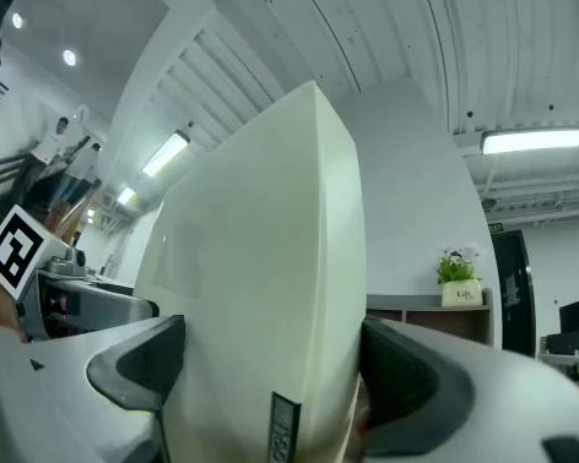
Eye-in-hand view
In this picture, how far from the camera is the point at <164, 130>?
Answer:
1.86 m
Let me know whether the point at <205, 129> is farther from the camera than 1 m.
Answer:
Yes
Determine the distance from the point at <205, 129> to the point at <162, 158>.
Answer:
0.66 m
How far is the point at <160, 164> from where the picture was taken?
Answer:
1.96 m
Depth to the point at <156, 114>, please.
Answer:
1.66 m
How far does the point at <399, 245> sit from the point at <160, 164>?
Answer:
2.61 m
